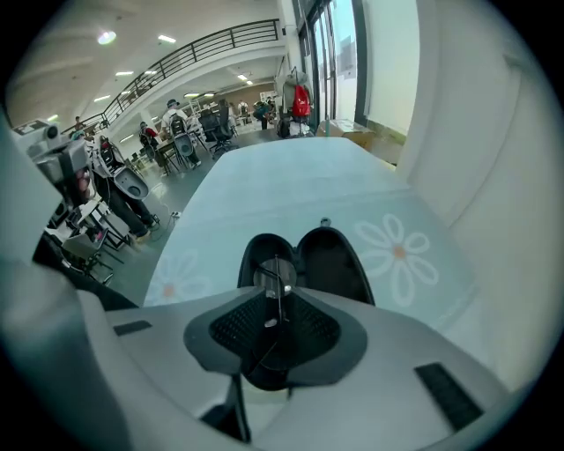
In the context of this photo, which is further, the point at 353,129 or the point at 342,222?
the point at 353,129

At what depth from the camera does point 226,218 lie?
25.9 cm

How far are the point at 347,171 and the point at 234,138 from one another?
440.7 centimetres

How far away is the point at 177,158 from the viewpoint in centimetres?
276.5

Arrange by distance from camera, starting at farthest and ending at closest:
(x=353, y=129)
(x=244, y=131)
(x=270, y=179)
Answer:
(x=244, y=131) → (x=353, y=129) → (x=270, y=179)

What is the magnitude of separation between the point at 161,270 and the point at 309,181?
1.215 ft

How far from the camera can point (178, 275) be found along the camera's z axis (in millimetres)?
186

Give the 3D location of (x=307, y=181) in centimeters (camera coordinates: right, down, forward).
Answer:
(6.6, -10.2, 31.0)

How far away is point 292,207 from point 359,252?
0.468 feet

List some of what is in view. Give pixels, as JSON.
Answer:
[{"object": "open glasses case", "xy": [334, 263]}]

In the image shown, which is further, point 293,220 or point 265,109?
point 265,109

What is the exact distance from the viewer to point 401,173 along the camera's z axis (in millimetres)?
497

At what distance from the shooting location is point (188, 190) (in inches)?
77.17

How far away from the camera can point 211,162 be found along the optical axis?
2.603 metres

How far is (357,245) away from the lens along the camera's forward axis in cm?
18.5

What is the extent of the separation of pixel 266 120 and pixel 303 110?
95.24 inches

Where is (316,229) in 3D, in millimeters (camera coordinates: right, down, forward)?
(47, 8, 168)

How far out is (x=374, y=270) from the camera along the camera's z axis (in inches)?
6.10
